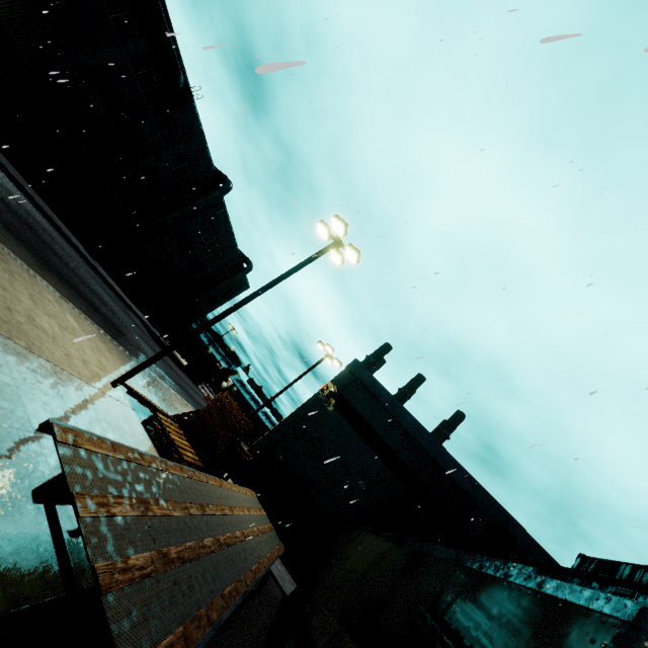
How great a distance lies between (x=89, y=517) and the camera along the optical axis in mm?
2510

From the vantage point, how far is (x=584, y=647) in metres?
1.71

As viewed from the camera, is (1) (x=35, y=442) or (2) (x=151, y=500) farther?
(1) (x=35, y=442)

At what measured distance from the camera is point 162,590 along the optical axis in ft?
9.39

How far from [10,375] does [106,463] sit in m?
4.19

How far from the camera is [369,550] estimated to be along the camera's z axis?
25.4 feet

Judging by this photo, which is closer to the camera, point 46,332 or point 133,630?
point 133,630

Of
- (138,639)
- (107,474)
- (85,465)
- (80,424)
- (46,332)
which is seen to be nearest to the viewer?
(138,639)

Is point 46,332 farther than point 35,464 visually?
Yes

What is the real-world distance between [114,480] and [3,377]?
4.11m

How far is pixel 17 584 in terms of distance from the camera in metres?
3.31

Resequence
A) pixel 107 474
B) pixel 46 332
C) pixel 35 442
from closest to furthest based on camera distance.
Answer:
pixel 107 474
pixel 35 442
pixel 46 332

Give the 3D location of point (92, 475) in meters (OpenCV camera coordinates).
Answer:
(-2.05, 1.34, 2.87)

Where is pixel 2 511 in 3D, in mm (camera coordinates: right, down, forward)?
(-3686, 2153, 3715)

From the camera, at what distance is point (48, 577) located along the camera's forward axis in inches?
145

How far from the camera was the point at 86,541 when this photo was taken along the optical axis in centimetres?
233

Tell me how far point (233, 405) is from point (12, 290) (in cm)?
761

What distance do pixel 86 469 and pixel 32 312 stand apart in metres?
8.08

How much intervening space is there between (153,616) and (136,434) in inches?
318

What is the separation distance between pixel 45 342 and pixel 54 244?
15.9m

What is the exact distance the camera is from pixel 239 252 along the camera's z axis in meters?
45.7

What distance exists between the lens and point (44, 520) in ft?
13.7

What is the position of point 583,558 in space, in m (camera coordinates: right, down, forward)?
(7.40, 6.67, 9.23)
